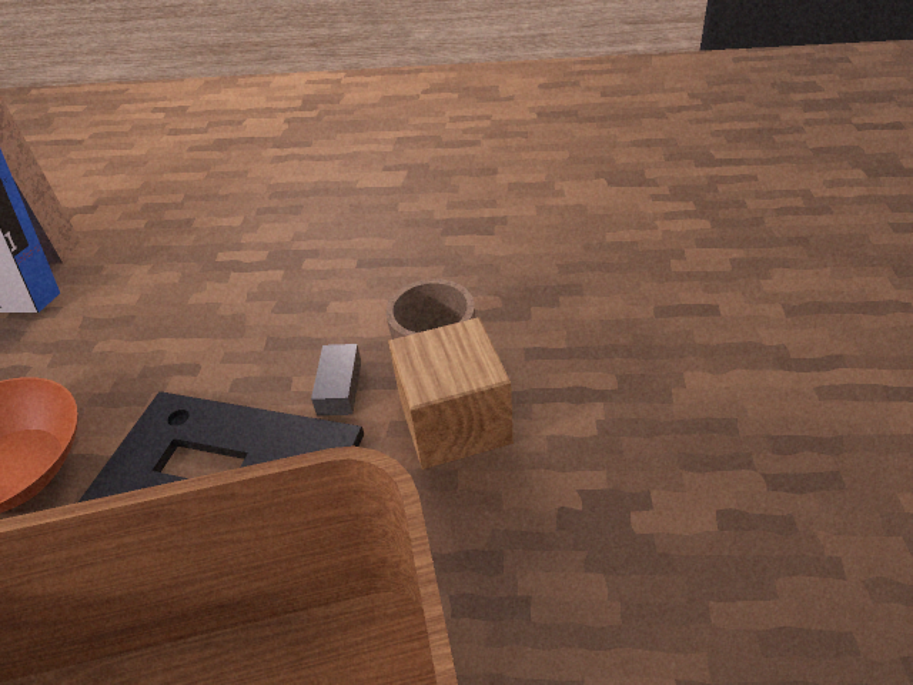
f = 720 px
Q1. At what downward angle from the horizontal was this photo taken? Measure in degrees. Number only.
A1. 44

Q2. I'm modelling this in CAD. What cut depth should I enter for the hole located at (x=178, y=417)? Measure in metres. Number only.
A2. 0.005

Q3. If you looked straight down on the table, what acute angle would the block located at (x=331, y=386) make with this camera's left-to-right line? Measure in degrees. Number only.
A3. 89

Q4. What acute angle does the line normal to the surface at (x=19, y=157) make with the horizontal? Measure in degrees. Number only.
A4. 0

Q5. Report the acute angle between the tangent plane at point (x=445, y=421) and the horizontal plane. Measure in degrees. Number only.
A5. 90

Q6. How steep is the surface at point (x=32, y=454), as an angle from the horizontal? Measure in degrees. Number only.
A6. 0

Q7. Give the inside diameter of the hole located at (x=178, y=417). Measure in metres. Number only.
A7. 0.014

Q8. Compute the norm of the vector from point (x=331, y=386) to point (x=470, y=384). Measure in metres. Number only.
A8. 0.107

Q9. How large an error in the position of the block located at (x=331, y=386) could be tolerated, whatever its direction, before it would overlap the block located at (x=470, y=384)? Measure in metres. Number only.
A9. 0.030

